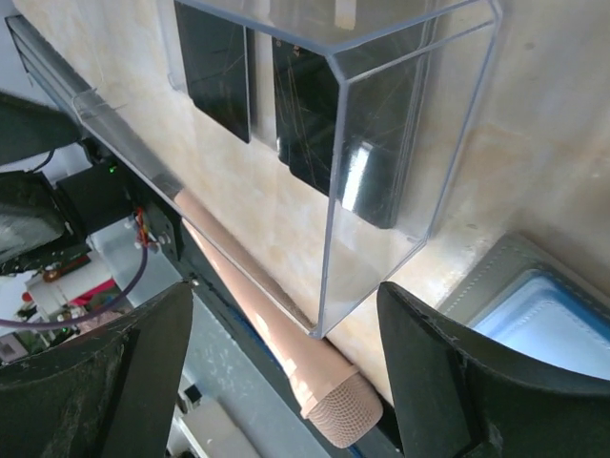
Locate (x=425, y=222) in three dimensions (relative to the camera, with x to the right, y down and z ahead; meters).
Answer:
(0.047, -0.002, 0.161)

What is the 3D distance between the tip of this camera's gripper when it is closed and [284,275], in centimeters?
13.0

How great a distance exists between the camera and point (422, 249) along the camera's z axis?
0.558 feet

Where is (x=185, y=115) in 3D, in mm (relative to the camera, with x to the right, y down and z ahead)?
(-80, -75, 274)

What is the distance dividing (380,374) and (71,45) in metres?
0.395

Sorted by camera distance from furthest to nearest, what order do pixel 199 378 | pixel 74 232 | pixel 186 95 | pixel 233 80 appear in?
pixel 199 378 > pixel 74 232 > pixel 186 95 > pixel 233 80

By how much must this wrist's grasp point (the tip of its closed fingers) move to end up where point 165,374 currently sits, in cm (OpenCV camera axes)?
(-3.2, 1.9, -3.4)

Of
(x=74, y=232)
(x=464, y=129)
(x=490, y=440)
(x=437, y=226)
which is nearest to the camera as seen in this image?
(x=490, y=440)

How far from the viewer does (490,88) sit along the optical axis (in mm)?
118

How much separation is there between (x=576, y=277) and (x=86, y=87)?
452mm

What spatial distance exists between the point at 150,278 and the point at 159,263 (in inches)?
3.74

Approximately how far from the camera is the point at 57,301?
0.873 metres

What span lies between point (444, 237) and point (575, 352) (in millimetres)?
55

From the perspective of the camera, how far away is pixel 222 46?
197 millimetres

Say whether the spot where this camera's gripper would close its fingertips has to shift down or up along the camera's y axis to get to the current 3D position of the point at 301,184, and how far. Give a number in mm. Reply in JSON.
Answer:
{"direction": "up", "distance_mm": 44}

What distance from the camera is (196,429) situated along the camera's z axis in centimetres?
61.7

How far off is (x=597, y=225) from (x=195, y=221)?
27.1 cm

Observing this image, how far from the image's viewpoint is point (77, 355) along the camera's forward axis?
79 mm

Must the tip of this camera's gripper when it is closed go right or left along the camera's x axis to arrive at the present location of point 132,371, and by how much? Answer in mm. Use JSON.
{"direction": "left", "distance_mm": 31}

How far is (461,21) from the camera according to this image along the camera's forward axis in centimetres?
11.5

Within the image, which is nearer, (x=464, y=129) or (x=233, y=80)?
(x=464, y=129)

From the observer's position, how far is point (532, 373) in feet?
0.237

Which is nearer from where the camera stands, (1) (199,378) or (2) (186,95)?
(2) (186,95)

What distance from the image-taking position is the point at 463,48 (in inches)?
4.66

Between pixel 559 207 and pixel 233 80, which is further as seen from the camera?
pixel 233 80

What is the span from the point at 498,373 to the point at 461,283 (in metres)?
0.093

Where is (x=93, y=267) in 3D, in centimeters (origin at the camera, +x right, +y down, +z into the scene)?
(-47.9, 8.7, 91.8)
